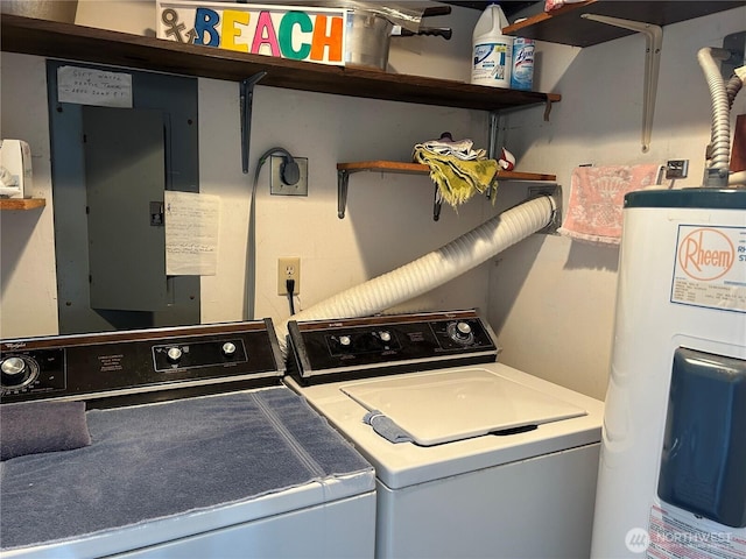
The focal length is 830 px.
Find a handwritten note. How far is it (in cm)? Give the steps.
Pixel: (191, 233)
Opposite edges: (190, 192), (192, 275)
Span in the image = √((192 - 190)² + (275 - 192)²) = 83 px
Real span ≈ 24.6 cm
Distance from the camera = focal length · real span / span in the image = 830 · 24.6 / 83 = 246.0 cm
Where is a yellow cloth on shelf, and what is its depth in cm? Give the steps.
Pixel: (457, 175)
Opposite edges: (414, 158), (491, 184)
Span in the image = √((491 - 414)² + (184 - 158)²) = 81 px
Real span ≈ 24.0 cm
Distance from the camera = focal length · real span / span in the image = 830 · 24.0 / 81 = 245.9 cm
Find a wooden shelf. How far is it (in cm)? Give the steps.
Pixel: (409, 170)
Opposite edges: (337, 179), (556, 177)
Span in the image = √((556 - 337)² + (179 - 177)²) = 219 px
Real span ≈ 65.9 cm
Distance from the camera = focal length · real span / span in the image = 830 · 65.9 / 219 = 249.8 cm
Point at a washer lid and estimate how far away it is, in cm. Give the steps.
Pixel: (457, 404)
Opposite edges: (340, 388), (585, 411)
Span in the image = √((585 - 340)² + (411 - 388)²) = 246 px
Real span ≈ 64.9 cm
Distance from the camera = focal length · real span / span in the image = 830 · 64.9 / 246 = 219.0 cm
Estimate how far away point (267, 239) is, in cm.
256.6
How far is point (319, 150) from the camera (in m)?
2.607
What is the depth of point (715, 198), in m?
1.693
